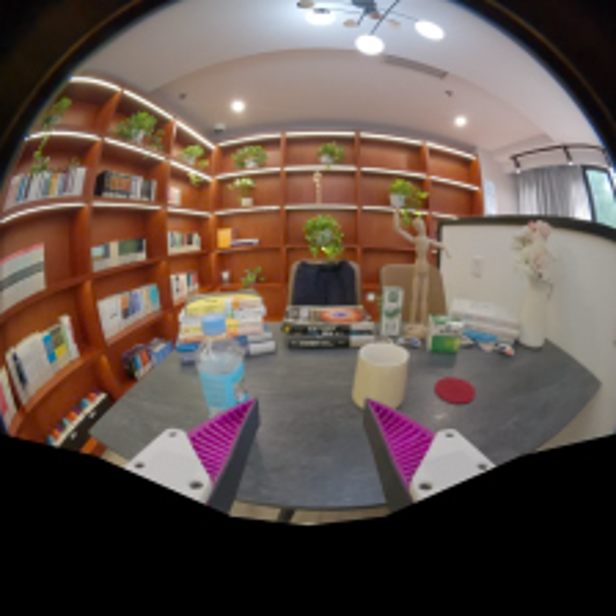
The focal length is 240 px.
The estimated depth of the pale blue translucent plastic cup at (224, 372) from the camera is 27 centimeters.
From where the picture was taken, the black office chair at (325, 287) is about 123 centimeters away.
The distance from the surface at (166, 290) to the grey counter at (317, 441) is 196 centimeters.
